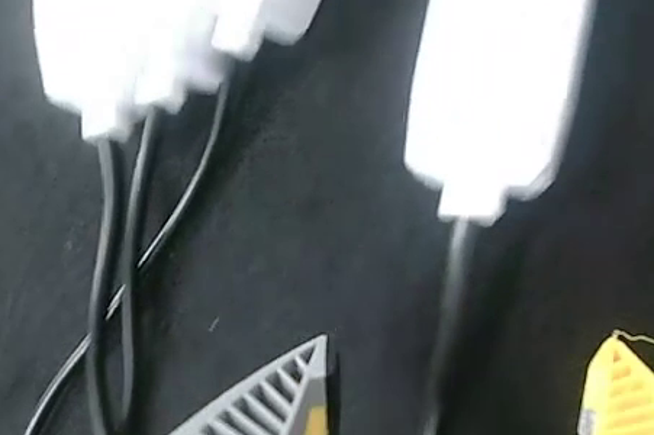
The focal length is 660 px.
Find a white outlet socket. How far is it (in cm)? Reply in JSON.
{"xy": [505, 51], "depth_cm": 13.2}
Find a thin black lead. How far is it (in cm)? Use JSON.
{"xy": [428, 421], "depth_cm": 14.5}
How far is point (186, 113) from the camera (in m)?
0.179
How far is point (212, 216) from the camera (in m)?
0.172
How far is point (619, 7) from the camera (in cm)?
14.4
